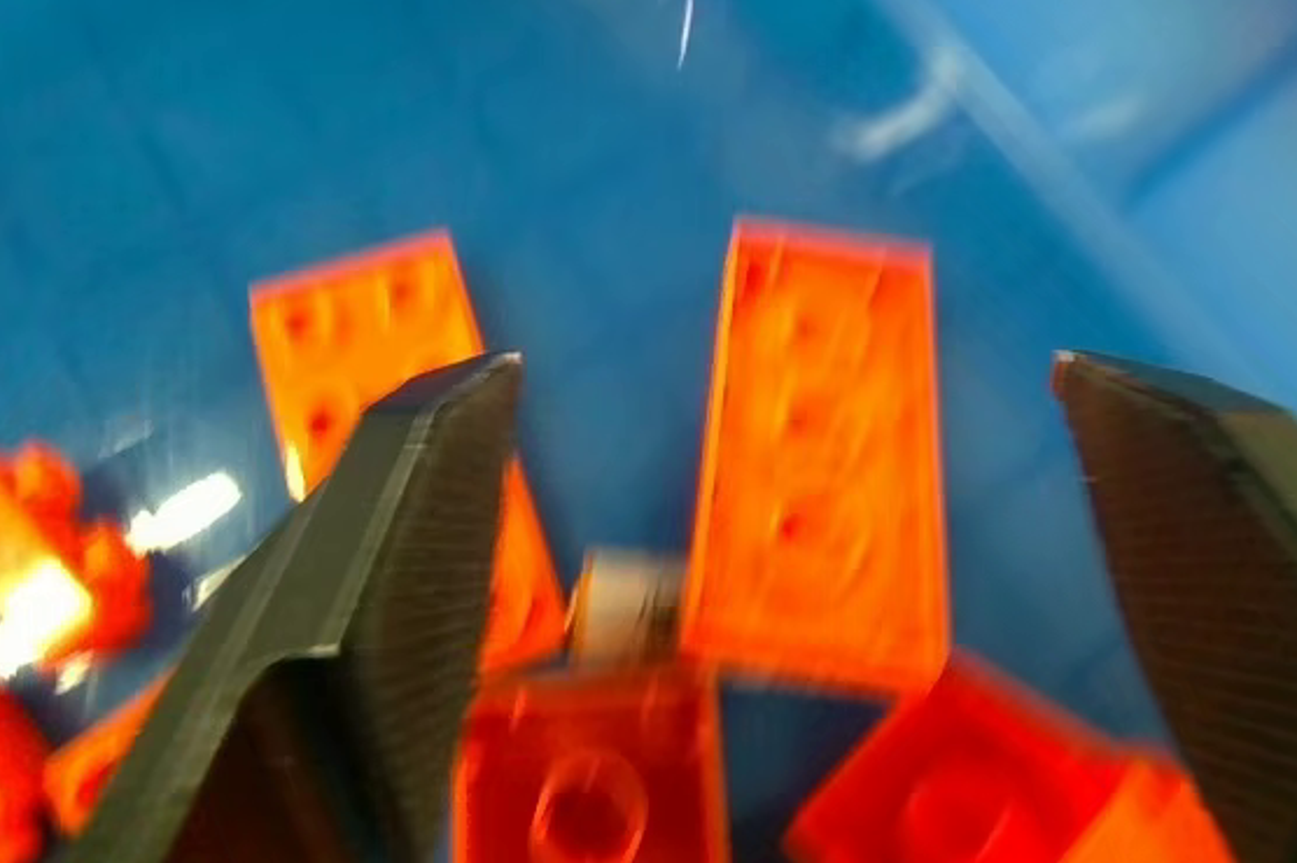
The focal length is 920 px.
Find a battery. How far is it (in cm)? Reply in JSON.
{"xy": [621, 607], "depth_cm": 12.2}
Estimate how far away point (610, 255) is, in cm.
15.3
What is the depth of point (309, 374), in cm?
13.3
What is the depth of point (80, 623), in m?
0.12
